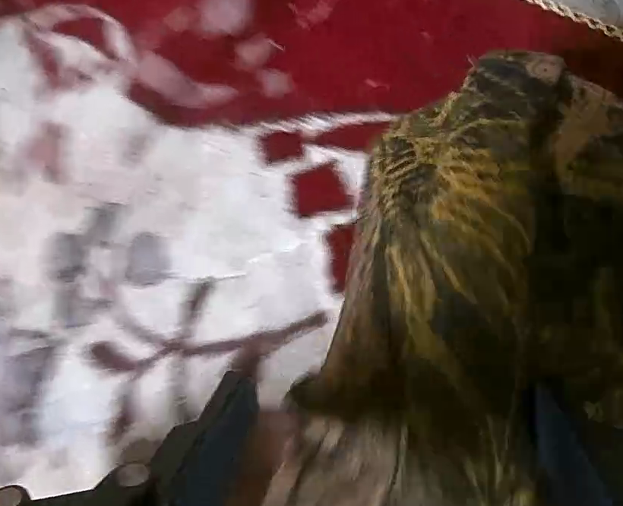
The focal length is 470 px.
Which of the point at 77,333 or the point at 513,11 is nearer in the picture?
the point at 513,11

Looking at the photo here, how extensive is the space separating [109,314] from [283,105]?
11.9cm

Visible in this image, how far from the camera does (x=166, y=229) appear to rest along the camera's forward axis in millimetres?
193

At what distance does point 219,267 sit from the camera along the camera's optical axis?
0.593 feet

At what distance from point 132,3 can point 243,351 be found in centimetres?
20.7

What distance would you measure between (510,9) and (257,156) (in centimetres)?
12.7

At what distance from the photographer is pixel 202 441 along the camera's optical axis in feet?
0.27

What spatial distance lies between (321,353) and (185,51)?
15.3 cm

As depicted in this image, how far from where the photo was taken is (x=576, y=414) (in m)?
0.08

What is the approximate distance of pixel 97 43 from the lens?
24.4cm

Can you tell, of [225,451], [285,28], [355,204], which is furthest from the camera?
[285,28]

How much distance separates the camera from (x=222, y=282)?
179mm

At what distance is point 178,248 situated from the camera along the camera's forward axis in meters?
0.19

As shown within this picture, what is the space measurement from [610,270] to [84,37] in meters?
0.30

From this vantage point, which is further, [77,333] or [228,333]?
[77,333]

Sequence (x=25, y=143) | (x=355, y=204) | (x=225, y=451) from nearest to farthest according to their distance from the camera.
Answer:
1. (x=225, y=451)
2. (x=355, y=204)
3. (x=25, y=143)

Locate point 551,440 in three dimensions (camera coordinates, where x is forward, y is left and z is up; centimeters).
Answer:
(8.0, -4.7, -3.8)

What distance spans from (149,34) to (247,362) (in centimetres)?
17.4

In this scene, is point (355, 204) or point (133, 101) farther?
point (133, 101)

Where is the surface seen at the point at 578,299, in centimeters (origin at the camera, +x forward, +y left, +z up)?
(10.4, -6.7, -1.2)

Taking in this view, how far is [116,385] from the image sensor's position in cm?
18.9

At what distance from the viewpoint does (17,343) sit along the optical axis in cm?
21.9

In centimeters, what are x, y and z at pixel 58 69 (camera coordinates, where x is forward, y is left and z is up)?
(25.8, 17.0, 11.7)
